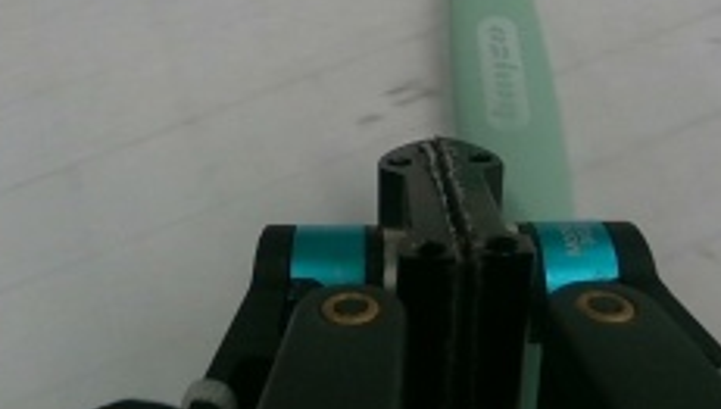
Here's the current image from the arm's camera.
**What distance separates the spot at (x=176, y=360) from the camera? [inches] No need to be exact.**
4 inches

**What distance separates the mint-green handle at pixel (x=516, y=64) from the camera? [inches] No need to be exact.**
5 inches

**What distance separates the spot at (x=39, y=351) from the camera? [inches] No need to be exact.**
4 inches

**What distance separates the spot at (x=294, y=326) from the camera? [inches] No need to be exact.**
3 inches

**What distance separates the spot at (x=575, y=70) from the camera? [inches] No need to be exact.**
5 inches

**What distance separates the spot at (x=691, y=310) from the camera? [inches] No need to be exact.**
4 inches

